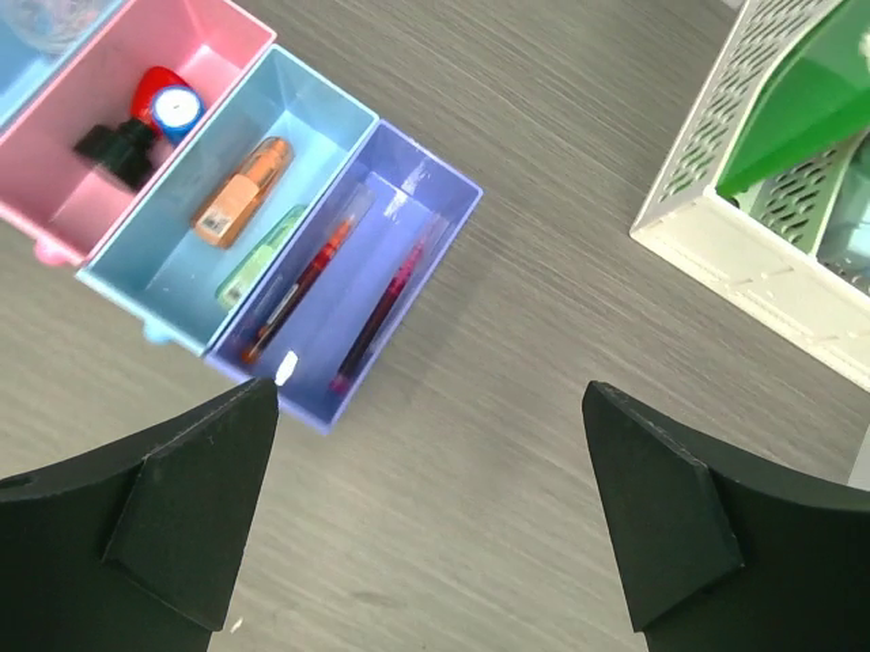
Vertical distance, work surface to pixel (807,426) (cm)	0
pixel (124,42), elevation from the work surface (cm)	6
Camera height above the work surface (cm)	36
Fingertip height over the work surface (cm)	21
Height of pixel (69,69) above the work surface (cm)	7
